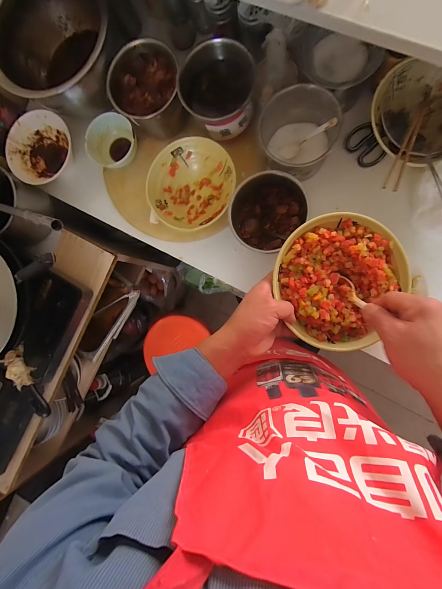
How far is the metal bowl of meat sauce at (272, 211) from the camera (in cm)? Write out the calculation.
Edges: (268, 170), (268, 253)
Physical span ≈ 17.2 cm
Apparent span = 253 - 170 = 83 px
Focal length ≈ 260 px
Distance = focal length · physical span / apparent span = 260 · 17.2 / 83 = 53.9 cm
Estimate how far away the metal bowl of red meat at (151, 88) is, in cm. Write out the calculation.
Edges: (150, 38), (150, 136)
Physical span ≈ 22.0 cm
Apparent span = 136 - 38 = 98 px
Distance = focal length · physical span / apparent span = 260 · 22.0 / 98 = 58.4 cm
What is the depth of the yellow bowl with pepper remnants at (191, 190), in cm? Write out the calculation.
Edges: (190, 136), (190, 232)
Physical span ≈ 21.1 cm
Apparent span = 232 - 136 = 96 px
Distance = focal length · physical span / apparent span = 260 · 21.1 / 96 = 57.1 cm
